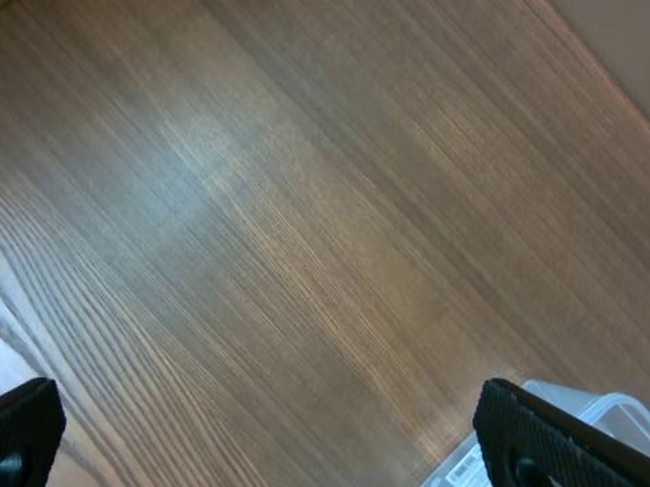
From the lens, the container at 614,413 is about 12.3in away.
Relative to where the jaws point in the wrist view, the container at 614,413 is 6.9in down.
With the gripper as reference, the container at 614,413 sits to the right.
